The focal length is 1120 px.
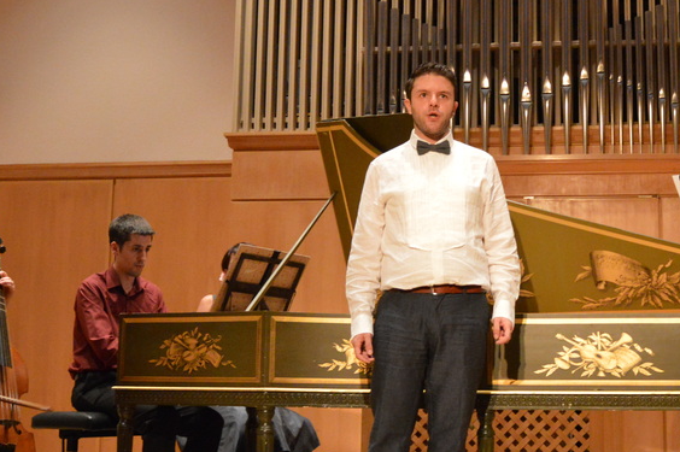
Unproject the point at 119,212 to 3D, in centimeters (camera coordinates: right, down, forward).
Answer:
(-138, -9, 721)

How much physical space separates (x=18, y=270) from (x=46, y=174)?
25.2 inches

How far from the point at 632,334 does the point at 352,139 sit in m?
1.18

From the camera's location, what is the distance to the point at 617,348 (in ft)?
12.1

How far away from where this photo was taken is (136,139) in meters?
7.50

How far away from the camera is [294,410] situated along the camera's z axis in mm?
5960

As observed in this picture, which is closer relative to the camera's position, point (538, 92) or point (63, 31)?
point (538, 92)

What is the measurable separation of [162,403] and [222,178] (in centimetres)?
325

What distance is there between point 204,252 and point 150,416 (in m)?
2.78

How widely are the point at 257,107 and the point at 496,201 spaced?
320 centimetres

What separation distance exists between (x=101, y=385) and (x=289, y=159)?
224 cm

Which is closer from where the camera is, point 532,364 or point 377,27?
point 532,364

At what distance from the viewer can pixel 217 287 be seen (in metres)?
6.88

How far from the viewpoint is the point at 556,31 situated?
618cm

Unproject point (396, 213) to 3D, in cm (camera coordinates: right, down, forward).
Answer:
(18, -4, 363)

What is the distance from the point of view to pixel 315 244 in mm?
6472

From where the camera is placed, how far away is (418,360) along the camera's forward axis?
3.55 metres

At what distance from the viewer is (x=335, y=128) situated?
3.98 m

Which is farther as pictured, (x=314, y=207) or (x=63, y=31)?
(x=63, y=31)

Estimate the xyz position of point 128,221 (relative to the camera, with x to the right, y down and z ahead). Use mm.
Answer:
(-851, -22, 4626)

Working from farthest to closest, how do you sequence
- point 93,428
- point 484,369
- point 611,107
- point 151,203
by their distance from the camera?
point 151,203, point 611,107, point 93,428, point 484,369

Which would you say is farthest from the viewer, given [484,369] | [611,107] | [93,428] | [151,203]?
[151,203]

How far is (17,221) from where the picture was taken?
741cm
